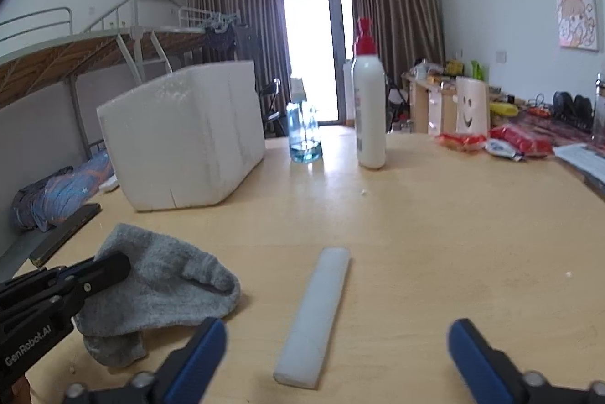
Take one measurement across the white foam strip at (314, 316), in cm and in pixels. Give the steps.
Actual size ≈ 2.4 cm
Endpoints: (297, 310), (334, 323)
Size in pixels = √((334 - 297)² + (323 - 310)²) = 39 px
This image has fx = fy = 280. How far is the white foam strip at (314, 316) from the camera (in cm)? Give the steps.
Depth = focal length × actual size / size in pixels = 280 × 2.4 / 39 = 17.2 cm
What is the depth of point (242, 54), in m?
2.669
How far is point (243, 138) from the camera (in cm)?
33.7
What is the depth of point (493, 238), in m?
0.218
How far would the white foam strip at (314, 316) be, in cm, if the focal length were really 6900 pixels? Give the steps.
Depth = focal length × actual size / size in pixels = 6900 × 2.4 / 39 = 424.6 cm
